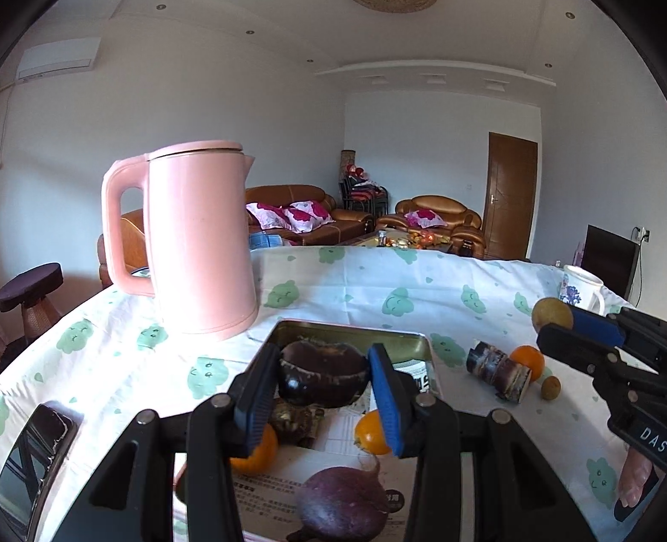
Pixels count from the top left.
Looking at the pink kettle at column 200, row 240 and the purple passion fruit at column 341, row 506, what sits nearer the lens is the purple passion fruit.
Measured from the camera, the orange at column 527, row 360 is 210 mm away.
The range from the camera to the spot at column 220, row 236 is 261 mm.
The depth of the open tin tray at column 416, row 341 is 235 mm.
